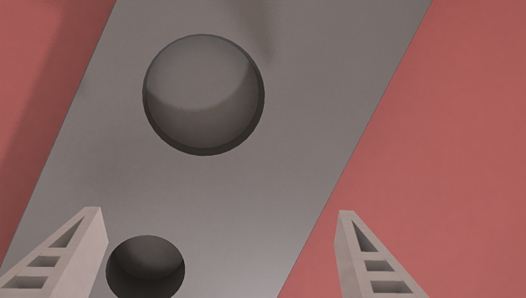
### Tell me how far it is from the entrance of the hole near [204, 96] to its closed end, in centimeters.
1.5

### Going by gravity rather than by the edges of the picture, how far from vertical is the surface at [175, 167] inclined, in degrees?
90

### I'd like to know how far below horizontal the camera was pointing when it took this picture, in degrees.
75

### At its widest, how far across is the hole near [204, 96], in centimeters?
4.5

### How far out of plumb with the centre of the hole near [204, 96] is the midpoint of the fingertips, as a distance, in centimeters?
3.3

